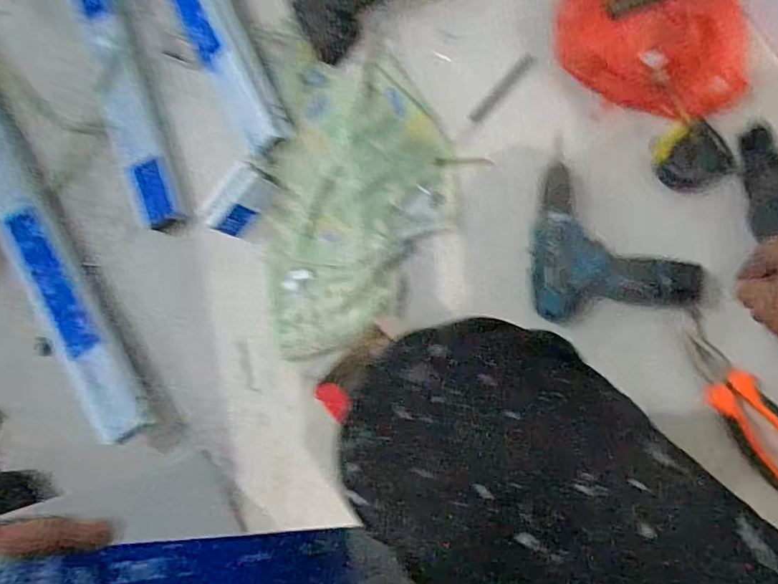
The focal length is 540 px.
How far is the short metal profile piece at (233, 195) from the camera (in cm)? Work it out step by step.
Endpoints: (262, 170), (216, 231)
Actual span ≈ 10.1 cm
Apparent span = sqrt((262 - 216)^2 + (231 - 170)^2) = 76 px
Depth = focal length * actual span / apparent span = 540 * 10.1 / 76 = 71.8 cm
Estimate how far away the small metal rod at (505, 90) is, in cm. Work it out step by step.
Endpoints: (532, 55), (471, 123)
Actual span ≈ 11.9 cm
Apparent span = sqrt((532 - 471)^2 + (123 - 55)^2) = 91 px
Depth = focal length * actual span / apparent span = 540 * 11.9 / 91 = 70.6 cm
